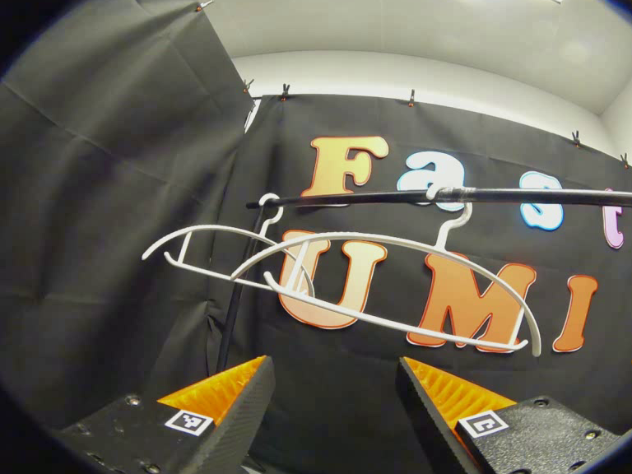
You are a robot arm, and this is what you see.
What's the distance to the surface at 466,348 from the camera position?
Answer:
612 mm
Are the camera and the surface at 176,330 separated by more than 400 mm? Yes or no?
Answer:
Yes
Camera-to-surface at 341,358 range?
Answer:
716 mm
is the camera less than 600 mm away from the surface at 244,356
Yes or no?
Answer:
No
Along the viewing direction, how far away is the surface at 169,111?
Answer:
614 mm
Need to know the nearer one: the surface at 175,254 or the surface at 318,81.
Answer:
The surface at 175,254
